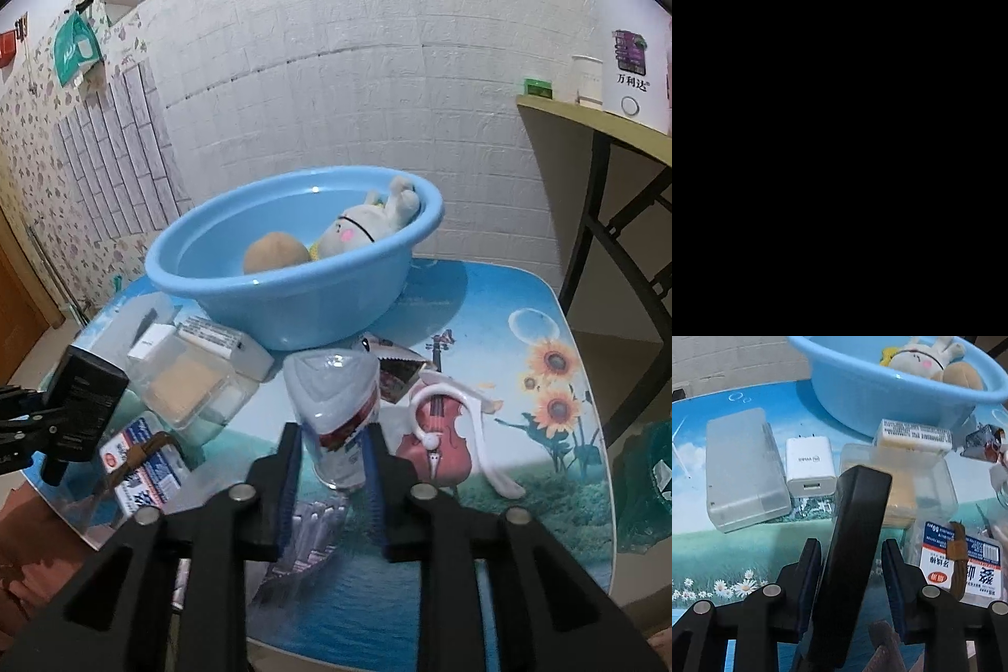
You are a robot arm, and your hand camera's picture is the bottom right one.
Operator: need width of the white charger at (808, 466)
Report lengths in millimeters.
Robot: 37 mm
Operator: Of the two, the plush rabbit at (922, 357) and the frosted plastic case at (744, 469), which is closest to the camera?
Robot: the frosted plastic case
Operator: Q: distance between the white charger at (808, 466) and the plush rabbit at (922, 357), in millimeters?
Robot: 214 mm
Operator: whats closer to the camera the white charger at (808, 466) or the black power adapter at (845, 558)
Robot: the black power adapter
